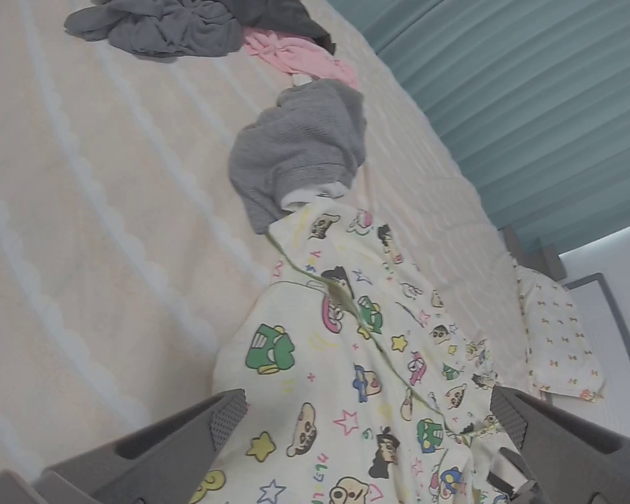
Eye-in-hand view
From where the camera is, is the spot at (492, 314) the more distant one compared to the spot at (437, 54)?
no
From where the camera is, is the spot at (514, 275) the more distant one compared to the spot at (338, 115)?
yes
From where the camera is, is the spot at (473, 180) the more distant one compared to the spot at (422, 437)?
yes
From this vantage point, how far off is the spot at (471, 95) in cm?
107.4 centimeters
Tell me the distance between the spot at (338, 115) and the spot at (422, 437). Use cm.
41.7 centimeters
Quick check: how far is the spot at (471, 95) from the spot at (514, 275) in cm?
95.8 centimeters
